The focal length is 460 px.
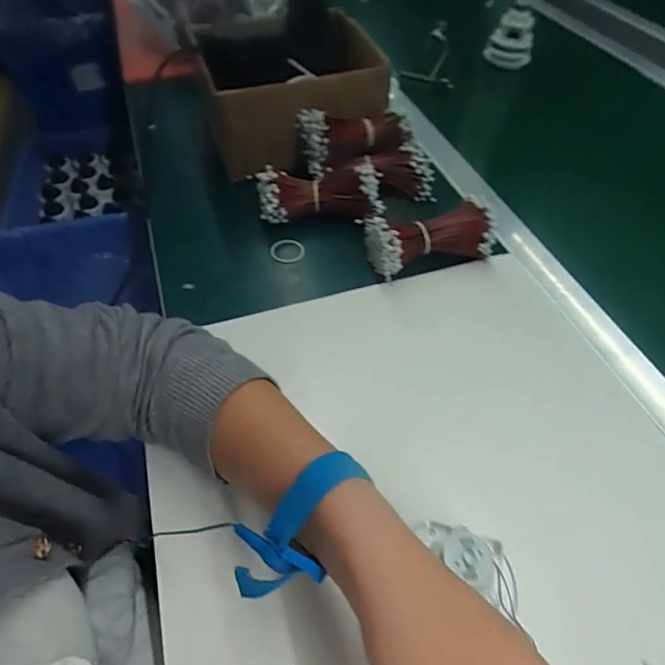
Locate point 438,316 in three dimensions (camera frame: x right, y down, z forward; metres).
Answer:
(0.105, -0.015, 0.453)

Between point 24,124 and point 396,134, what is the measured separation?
141.6 centimetres

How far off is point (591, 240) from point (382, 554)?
1121 mm

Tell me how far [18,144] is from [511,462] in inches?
65.98

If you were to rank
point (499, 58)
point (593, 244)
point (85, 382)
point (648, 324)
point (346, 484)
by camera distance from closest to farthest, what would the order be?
point (346, 484) → point (85, 382) → point (499, 58) → point (593, 244) → point (648, 324)

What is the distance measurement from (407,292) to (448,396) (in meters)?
0.127

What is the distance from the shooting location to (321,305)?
1.439 feet

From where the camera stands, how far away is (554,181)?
3.259 feet

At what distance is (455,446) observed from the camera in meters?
0.516

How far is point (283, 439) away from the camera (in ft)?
0.831

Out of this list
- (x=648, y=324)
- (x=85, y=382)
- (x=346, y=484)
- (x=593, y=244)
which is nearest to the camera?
(x=346, y=484)

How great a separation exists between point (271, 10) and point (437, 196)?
40.0cm

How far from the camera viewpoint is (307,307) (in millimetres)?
437

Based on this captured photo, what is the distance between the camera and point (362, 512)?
203mm

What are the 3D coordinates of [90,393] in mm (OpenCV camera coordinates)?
(-141, 35, 267)

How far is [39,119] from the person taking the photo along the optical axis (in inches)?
55.37

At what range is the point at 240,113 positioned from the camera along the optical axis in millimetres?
505

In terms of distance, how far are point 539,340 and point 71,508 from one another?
1.346ft

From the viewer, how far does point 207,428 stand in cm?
26.7

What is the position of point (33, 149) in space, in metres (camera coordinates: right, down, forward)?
(-0.927, -0.568, 1.425)

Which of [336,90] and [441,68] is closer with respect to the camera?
[336,90]

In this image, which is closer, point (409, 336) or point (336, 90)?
point (409, 336)
